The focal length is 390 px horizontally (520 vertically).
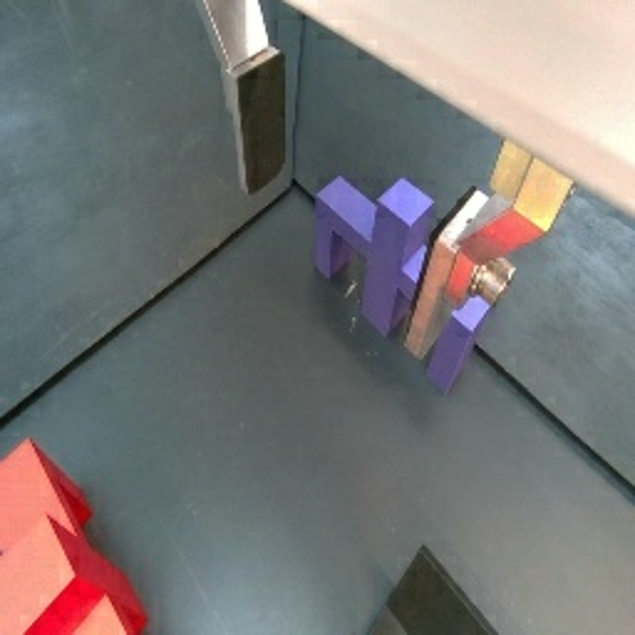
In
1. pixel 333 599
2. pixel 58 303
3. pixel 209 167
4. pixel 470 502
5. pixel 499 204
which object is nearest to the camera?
pixel 499 204

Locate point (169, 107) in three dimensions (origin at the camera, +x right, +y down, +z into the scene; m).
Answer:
(-0.132, -0.150, 0.364)

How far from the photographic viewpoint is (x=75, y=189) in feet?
1.064

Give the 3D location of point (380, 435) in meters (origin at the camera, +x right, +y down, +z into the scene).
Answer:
(0.056, 0.069, 0.310)

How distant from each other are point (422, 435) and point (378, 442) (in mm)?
37

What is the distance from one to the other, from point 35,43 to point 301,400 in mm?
302

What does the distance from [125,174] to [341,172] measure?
21.2cm

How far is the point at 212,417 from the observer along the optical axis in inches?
12.44

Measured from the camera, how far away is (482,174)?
341 mm

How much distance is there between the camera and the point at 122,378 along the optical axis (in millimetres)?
331

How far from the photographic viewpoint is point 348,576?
263mm

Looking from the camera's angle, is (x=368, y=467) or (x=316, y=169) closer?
(x=368, y=467)

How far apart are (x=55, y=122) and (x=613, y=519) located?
49.0 centimetres

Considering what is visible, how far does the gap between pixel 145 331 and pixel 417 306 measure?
29.3cm

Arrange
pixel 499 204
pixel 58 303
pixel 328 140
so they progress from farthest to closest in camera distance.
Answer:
pixel 328 140, pixel 58 303, pixel 499 204

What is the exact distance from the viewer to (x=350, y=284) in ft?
1.259

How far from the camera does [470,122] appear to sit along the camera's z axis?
1.140ft

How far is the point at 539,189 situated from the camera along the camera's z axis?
0.281ft

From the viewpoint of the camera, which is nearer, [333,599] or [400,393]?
[333,599]

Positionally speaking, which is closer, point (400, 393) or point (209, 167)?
point (400, 393)

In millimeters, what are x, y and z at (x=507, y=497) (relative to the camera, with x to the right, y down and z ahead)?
(148, 100, 289)

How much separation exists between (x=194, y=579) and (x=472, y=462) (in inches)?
8.41

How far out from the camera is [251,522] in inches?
10.96
